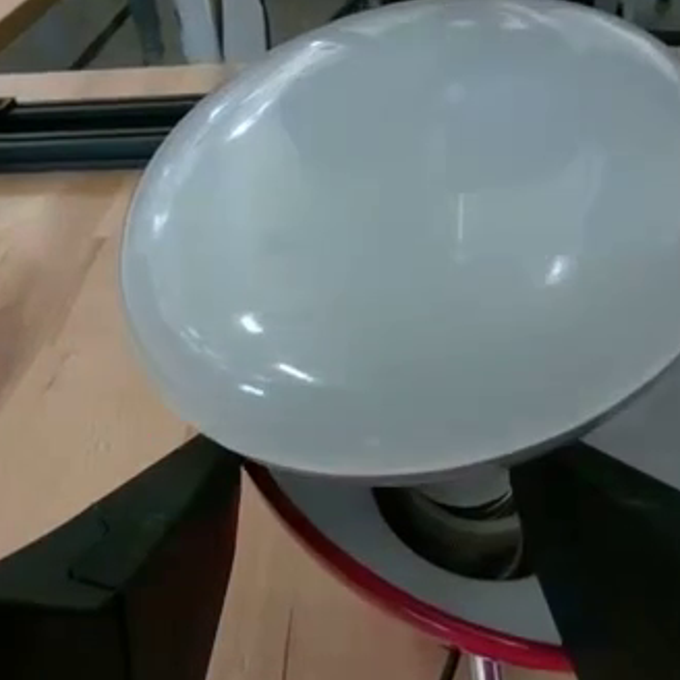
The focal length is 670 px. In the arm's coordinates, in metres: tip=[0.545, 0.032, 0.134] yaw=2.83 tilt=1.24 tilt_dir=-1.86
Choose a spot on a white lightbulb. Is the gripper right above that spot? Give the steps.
White lightbulb: pixel (434, 235)
Where the gripper would land: (380, 453)
Gap right in the picture: about 0.008 m
Gap up in the picture: about 0.004 m
Picture right, in the arm's axes = (cos(yaw), sin(yaw)) = (cos(2.83), sin(2.83)) = (-0.952, 0.307)
Picture up, in the arm's axes = (-sin(yaw), cos(yaw)) = (-0.307, -0.952)
Move = gap right * picture right + gap up * picture up = 0.008 * (-0.952, 0.307) + 0.004 * (-0.307, -0.952) = (-0.009, -0.001) m
New position = tip + move = (0.545, 0.032) + (-0.009, -0.001) = (0.536, 0.031) m
Length of the move = sqrt((-0.009)^2 + (-0.001)^2) = 0.009 m
Lined up (within 0.02 m)? 0.009 < 0.02, so yes
